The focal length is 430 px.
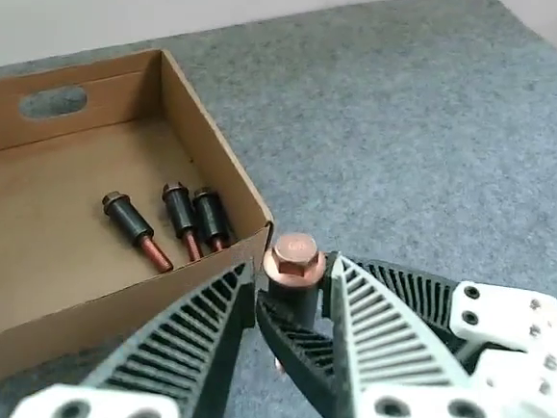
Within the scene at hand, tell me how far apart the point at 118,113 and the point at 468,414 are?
1.199ft

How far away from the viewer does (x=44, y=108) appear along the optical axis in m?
0.385

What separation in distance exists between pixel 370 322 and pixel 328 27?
1.651ft

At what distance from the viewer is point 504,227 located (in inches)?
15.03

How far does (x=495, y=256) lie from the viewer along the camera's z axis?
0.362 m

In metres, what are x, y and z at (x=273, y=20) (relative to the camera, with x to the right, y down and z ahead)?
(-0.006, -0.229, 0.527)

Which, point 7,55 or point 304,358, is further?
point 7,55

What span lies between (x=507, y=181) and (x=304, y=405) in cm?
29.1

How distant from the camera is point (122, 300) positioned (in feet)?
0.787

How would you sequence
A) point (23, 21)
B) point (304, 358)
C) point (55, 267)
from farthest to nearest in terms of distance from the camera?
point (23, 21) > point (55, 267) > point (304, 358)

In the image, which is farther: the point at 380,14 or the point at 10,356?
the point at 380,14

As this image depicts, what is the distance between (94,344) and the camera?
269 mm

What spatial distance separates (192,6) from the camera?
45.0 cm

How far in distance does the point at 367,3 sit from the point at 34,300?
0.531 m

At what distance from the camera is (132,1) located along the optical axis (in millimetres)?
415

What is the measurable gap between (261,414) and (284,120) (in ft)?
0.863

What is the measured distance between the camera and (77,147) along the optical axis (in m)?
0.363

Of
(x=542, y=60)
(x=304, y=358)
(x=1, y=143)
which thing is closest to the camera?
(x=304, y=358)

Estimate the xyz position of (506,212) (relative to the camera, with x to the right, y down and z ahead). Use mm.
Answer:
(205, 3, 393)

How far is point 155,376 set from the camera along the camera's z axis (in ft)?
0.268

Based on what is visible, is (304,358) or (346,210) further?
(346,210)

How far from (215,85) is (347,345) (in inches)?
15.18

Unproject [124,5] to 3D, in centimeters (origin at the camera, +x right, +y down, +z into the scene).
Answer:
(-14.7, -19.4, 41.3)
